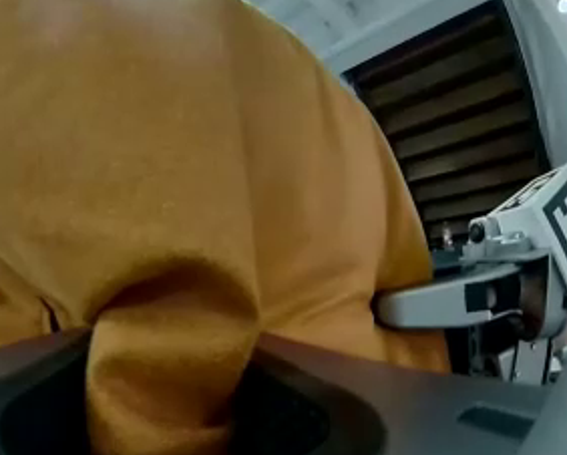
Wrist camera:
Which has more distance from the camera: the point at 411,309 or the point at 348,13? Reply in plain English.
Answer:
The point at 348,13 is further.
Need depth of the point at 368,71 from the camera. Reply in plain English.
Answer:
The depth is 7.7 feet.
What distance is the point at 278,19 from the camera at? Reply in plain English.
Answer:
Its depth is about 6.4 feet.
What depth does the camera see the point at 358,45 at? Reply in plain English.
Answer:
6.4 feet or so.
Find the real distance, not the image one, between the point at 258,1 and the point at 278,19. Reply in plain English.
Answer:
Straight line: 0.8 feet.
